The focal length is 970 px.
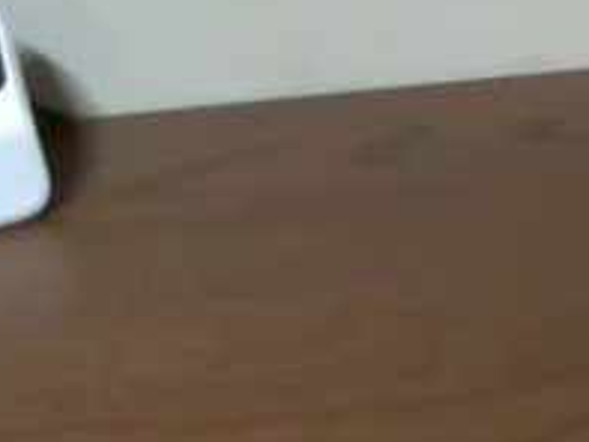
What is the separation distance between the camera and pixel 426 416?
342mm

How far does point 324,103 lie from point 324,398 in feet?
0.90

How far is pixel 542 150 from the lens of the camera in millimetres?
502

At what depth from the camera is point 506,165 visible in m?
0.49

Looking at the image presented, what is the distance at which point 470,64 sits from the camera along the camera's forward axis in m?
0.59

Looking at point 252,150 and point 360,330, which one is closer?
point 360,330

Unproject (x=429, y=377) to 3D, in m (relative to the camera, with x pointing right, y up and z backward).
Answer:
(0.052, -0.059, -0.361)

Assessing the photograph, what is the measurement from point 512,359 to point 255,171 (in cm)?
21.2

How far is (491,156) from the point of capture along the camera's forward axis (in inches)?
19.82

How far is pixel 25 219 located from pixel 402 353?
236 millimetres

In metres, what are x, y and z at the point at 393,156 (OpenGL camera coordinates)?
(0.055, 0.034, -0.520)

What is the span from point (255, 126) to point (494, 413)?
11.32 inches

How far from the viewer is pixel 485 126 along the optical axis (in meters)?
0.54

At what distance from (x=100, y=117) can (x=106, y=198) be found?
0.11 metres

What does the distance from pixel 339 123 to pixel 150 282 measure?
172 millimetres

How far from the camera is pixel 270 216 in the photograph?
48.4 centimetres

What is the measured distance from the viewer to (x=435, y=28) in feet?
1.91

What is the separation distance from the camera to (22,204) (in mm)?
508

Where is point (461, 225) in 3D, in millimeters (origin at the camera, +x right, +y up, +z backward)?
(79, -2, -449)
